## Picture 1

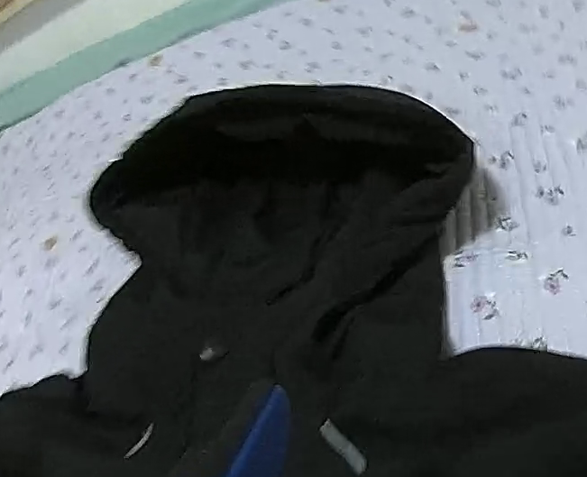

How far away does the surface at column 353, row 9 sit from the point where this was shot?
About 58.9 centimetres.
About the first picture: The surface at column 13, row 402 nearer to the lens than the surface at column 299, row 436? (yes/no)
No.
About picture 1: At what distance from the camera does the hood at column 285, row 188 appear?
About 37.2 centimetres.
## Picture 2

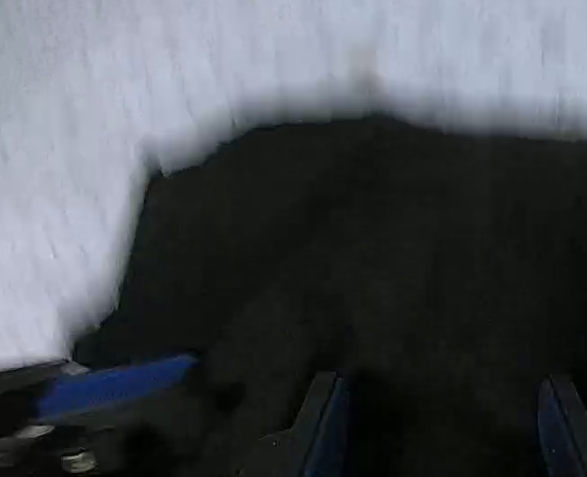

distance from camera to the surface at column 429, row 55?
About 28.4 centimetres.
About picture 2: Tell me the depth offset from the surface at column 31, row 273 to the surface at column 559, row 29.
About -20.2 centimetres.
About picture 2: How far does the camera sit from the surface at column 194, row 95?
About 39.5 centimetres.
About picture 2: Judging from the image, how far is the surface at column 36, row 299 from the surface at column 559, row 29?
About 41.6 centimetres.
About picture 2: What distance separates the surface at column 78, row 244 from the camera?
About 40.9 centimetres.
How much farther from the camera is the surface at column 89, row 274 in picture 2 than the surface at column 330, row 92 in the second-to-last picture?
5.6 centimetres.
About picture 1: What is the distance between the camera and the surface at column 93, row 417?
About 31.5 centimetres.
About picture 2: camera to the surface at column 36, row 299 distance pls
About 42.3 centimetres.
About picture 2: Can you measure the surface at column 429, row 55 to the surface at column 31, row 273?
About 36.3 centimetres.
